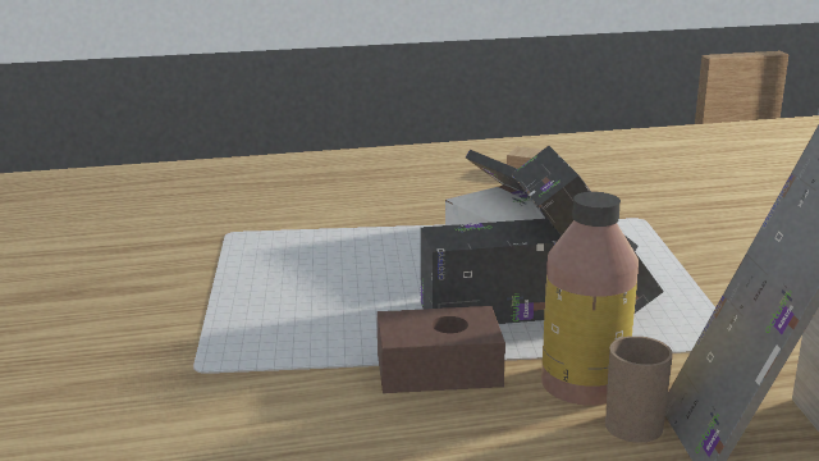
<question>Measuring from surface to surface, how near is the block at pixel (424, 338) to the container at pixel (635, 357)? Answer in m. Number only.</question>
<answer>0.074</answer>
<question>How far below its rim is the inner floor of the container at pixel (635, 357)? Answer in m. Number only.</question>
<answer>0.050</answer>
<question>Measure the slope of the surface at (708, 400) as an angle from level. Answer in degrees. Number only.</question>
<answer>67</answer>
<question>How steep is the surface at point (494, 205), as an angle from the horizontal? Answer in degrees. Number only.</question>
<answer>0</answer>
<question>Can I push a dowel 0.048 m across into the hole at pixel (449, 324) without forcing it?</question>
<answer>No.</answer>
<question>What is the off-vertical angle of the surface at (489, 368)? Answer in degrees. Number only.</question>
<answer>0</answer>
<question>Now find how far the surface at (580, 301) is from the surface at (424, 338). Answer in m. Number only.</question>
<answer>0.111</answer>
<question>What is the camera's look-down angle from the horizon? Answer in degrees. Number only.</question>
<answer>22</answer>
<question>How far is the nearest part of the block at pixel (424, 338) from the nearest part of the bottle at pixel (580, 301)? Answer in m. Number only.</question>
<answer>0.028</answer>
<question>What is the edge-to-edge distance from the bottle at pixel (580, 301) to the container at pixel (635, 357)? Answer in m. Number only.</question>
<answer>0.011</answer>
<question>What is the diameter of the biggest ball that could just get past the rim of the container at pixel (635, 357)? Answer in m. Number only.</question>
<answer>0.035</answer>
